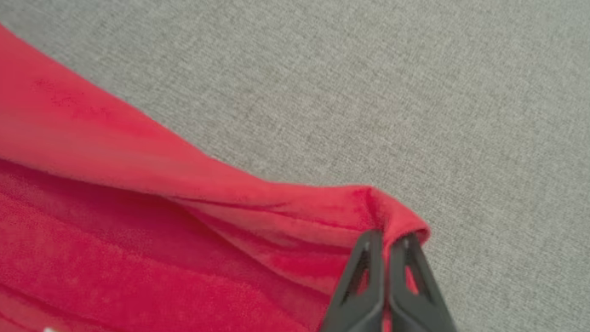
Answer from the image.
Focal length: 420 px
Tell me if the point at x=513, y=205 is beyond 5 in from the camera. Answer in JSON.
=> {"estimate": true}
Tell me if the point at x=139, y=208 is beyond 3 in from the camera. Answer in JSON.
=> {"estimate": true}
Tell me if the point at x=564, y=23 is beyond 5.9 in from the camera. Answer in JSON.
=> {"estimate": true}
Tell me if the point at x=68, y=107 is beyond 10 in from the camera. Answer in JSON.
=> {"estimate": false}
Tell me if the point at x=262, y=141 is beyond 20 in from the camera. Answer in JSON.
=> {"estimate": false}
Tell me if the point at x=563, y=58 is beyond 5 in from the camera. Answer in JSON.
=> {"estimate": true}
